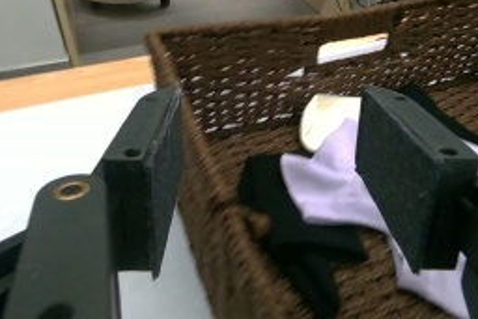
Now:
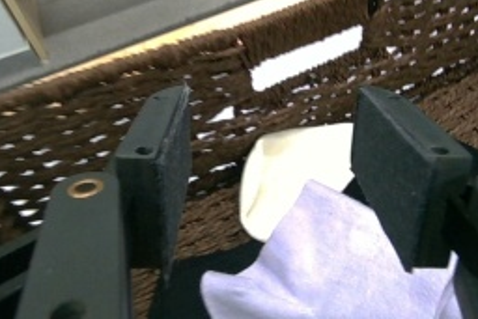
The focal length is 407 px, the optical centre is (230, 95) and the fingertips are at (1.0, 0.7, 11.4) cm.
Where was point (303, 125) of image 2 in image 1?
[342, 95]
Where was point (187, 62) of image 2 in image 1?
[287, 31]
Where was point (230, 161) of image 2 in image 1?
[291, 111]
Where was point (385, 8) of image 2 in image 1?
[402, 25]
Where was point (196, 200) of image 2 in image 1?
[267, 131]
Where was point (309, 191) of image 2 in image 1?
[347, 122]
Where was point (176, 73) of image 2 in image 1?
[280, 36]
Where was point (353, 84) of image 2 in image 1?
[377, 72]
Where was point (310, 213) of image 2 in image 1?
[348, 133]
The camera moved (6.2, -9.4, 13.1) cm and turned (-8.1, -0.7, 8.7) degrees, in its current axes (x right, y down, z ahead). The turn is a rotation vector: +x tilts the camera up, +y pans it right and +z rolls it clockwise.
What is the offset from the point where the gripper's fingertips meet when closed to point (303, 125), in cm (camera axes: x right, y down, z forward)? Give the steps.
In image 1: (342, 95)
Lens distortion: small
Without the rotation = (342, 95) rotated by (8.1, 0.7, -8.7) degrees = (343, 19)
Disparity in y = 19 − 125 = -106 px
Pixels from centre = 19 − 95 = -76 px
Depth = (focal length × move down − pixels from centre × move ahead) / disparity = (407 × (-9.4) − (-76) × 13.1) / (-106) = (-3825.8 − (-995.6)) / (-106) = -2830.2 / (-106) = 26.7 cm
Right of the camera = (x − centre x) × depth / focal length = (303 − 230) × 26.7 / 407 = 4.8 cm
Down from the camera = (y − centre y) × depth / focal length = (125 − 95) × 26.7 / 407 = 2.0 cm
Offset = (right, down, depth) − fingertips = (4.8, 2.0, 26.7) − (1.0, 0.7, 11.4) = (3.8, 1.3, 15.3) cm
Between the fingers? no
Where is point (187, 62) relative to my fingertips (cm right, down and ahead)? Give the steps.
In image 1: (287, 31)
Lens distortion: small
Without the rotation = (287, 31) rotated by (8.1, 0.7, -8.7) degrees = (279, -38)
Disparity in y = -38 − 62 = -100 px
Pixels from centre = -38 − 95 = -133 px
Depth = (focal length × move down − pixels from centre × move ahead) / disparity = (407 × (-9.4) − (-133) × 13.1) / (-100) = (-3825.8 − (-1742.3)) / (-100) = -2083.5 / (-100) = 20.8 cm
Right of the camera = (x − centre x) × depth / focal length = (187 − 230) × 20.8 / 407 = -2.2 cm
Down from the camera = (y − centre y) × depth / focal length = (62 − 95) × 20.8 / 407 = -1.7 cm
Offset = (right, down, depth) − fingertips = (-2.2, -1.7, 20.8) − (1.0, 0.7, 11.4) = (-3.2, -2.4, 9.4) cm
Between the fingers? no
